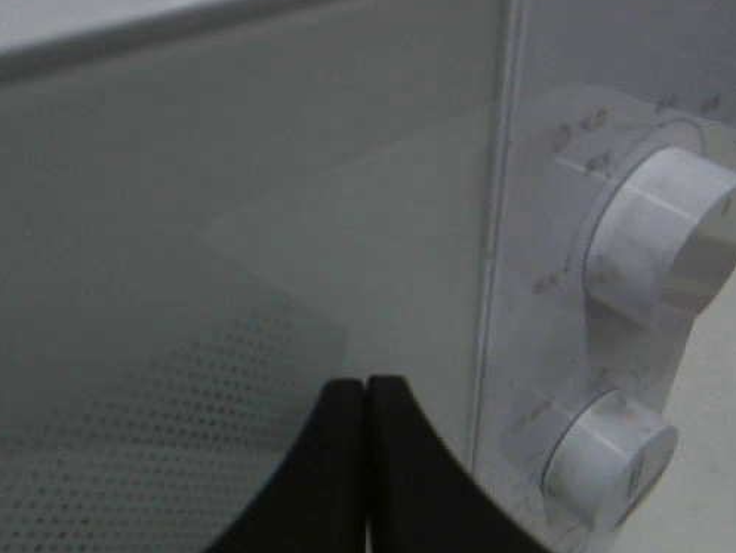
Of the two, the spot at (x=718, y=328) and the spot at (x=168, y=190), the one nearest the camera is the spot at (x=168, y=190).
The spot at (x=293, y=469) has a depth from the camera of 8.9 centimetres.
Relative to the camera, the spot at (x=208, y=174) sits at a depth of 8.9 centimetres.
The spot at (x=67, y=172) and the spot at (x=718, y=328) are 38.9 centimetres apart.
The spot at (x=67, y=172) appears at a camera distance of 7.8 centimetres.
The spot at (x=253, y=147) lies at roughly 9.2 centimetres from the camera.
The spot at (x=95, y=166) sits 7.9 centimetres from the camera.
